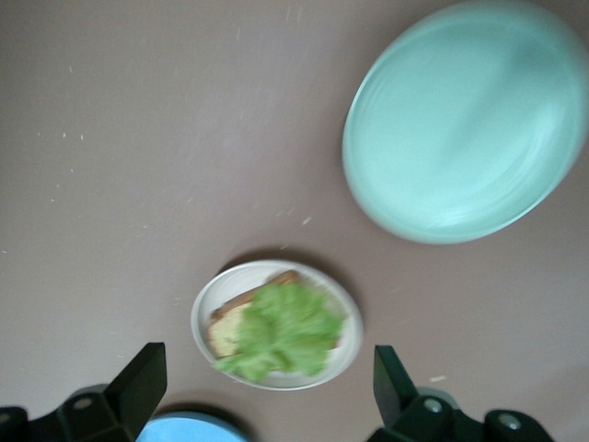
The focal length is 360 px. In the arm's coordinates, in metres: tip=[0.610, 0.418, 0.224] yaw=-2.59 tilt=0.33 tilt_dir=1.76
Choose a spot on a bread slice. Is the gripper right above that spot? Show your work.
Bread slice: at (225, 318)
Where the gripper would land: (310, 189)
Error right in the image ≈ -0.099 m
Error up in the image ≈ -0.157 m
Image right, in the arm's axes = (cos(yaw), sin(yaw)) = (cos(-2.59), sin(-2.59)) = (-0.852, -0.524)
Image up, in the arm's axes = (-sin(yaw), cos(yaw)) = (0.524, -0.852)
Move = error right × image right + error up × image up = -0.099 × (-0.852, -0.524) + (-0.157) × (0.524, -0.852) = (0.002, 0.186) m
Goal = tip + move = (0.610, 0.418) + (0.002, 0.186) = (0.612, 0.604) m
Distance to move = √(0.002² + 0.186²) = 0.186 m
Lined up (within 0.02 m)? 0.186 ≥ 0.02, so no
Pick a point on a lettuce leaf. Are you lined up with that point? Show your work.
Lettuce leaf: at (289, 331)
Where the gripper would land: (310, 189)
Error right in the image ≈ -0.023 m
Error up in the image ≈ -0.170 m
Image right, in the arm's axes = (cos(yaw), sin(yaw)) = (cos(-2.59), sin(-2.59)) = (-0.852, -0.524)
Image up, in the arm's axes = (-sin(yaw), cos(yaw)) = (0.524, -0.852)
Move = error right × image right + error up × image up = -0.023 × (-0.852, -0.524) + (-0.170) × (0.524, -0.852) = (-0.069, 0.157) m
Goal = tip + move = (0.610, 0.418) + (-0.069, 0.157) = (0.541, 0.575) m
Distance to move = √((-0.069)² + 0.157²) = 0.171 m
Lined up (within 0.02 m)? 0.171 ≥ 0.02, so no
